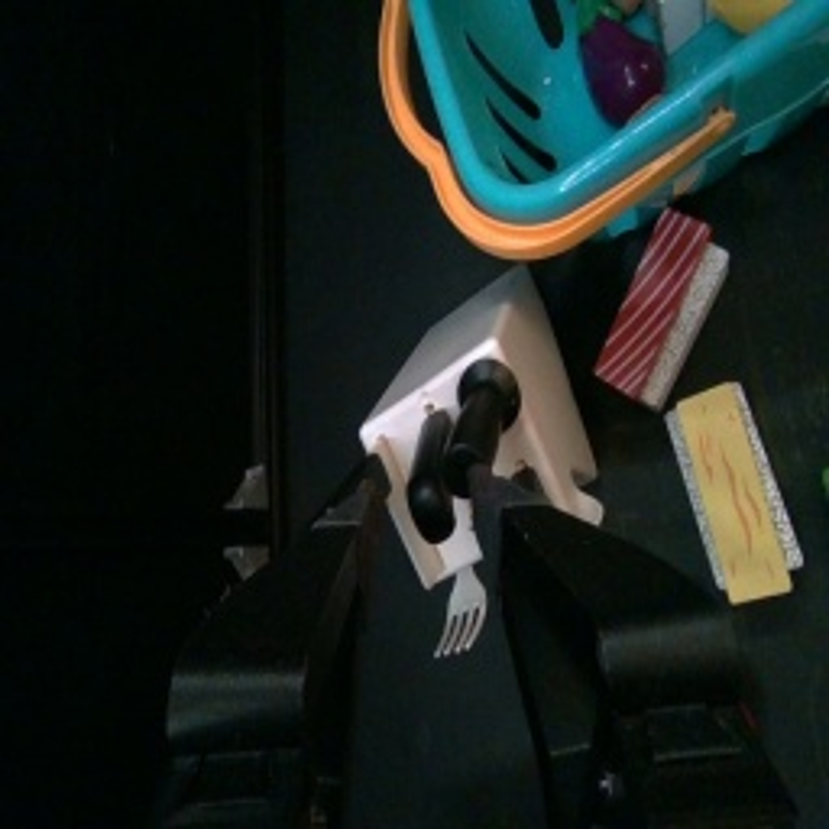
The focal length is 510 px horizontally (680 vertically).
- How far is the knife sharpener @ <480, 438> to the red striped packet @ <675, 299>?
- ~16.0 centimeters
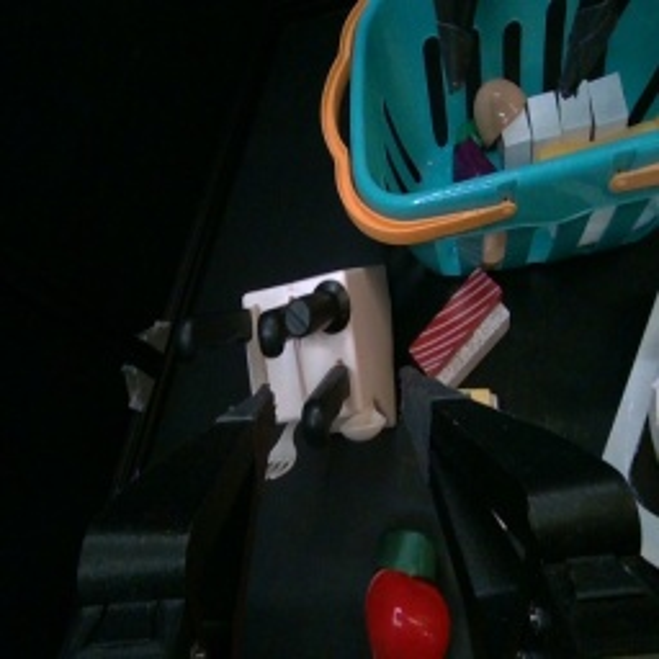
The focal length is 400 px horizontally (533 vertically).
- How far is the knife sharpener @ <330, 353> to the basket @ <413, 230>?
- ~7.6 centimeters
